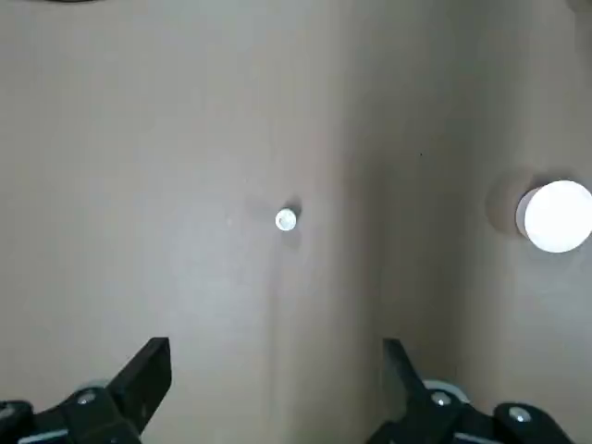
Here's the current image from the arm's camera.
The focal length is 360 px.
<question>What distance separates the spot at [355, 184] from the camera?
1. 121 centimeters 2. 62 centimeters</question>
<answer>2</answer>
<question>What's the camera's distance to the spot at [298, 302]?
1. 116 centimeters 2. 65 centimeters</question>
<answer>2</answer>
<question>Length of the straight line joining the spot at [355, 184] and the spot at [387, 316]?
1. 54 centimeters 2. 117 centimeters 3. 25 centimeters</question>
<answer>3</answer>
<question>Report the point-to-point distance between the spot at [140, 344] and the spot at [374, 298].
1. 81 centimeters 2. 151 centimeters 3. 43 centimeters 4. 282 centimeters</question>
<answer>3</answer>
